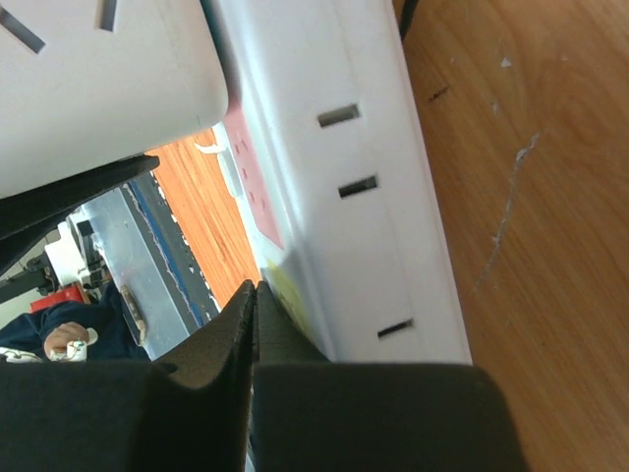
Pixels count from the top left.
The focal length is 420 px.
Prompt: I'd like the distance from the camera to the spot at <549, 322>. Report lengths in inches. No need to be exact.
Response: About 4 inches from the camera.

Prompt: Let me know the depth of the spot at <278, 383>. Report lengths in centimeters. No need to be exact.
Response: The spot at <278, 383> sits about 3 centimeters away.

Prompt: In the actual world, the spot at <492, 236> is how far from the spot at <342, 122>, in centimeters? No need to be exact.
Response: Somewhere around 5 centimeters.

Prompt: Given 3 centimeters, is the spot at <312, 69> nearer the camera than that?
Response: No

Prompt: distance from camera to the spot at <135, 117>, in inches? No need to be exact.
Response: The spot at <135, 117> sits about 3 inches away.

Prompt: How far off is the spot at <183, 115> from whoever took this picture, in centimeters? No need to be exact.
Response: Roughly 7 centimeters from the viewpoint.

